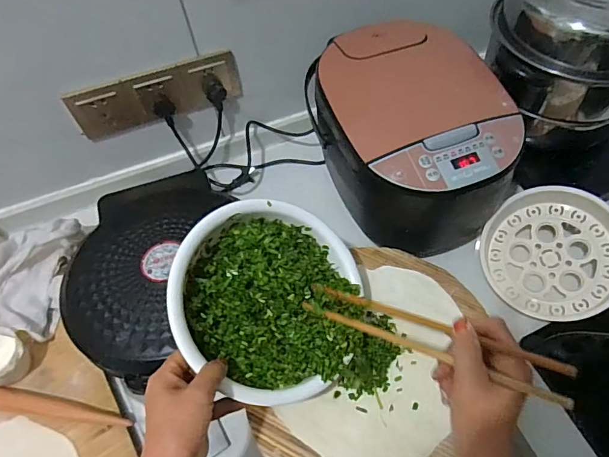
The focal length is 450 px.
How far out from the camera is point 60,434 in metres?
0.613

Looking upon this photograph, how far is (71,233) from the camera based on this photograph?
2.429 ft

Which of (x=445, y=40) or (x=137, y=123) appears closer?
(x=445, y=40)

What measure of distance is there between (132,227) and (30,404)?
0.270 meters

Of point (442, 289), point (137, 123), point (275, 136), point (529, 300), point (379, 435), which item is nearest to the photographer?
point (379, 435)

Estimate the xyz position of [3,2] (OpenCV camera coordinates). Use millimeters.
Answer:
(-485, -367, 786)

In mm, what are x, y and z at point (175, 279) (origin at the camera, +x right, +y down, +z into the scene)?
(-125, 50, 457)

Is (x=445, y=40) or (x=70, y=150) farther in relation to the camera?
(x=70, y=150)

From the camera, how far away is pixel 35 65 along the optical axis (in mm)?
859

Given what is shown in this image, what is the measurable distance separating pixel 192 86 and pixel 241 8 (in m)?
0.149

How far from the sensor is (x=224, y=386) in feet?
1.443

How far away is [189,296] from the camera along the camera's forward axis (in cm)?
48.6

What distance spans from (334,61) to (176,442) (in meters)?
0.532

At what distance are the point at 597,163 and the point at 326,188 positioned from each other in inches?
20.24

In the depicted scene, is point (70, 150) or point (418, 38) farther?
point (70, 150)

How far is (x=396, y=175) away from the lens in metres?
0.568

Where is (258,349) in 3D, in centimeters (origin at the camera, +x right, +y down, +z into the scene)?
(-4.9, 13.1, 49.2)

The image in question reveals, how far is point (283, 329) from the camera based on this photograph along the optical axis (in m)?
0.511

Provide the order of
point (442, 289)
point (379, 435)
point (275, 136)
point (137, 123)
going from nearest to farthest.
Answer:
point (379, 435)
point (442, 289)
point (137, 123)
point (275, 136)

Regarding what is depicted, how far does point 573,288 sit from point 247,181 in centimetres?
59.3

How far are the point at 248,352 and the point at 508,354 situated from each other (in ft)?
0.872

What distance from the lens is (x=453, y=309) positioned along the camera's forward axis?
0.567 m

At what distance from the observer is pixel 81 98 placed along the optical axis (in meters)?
0.711
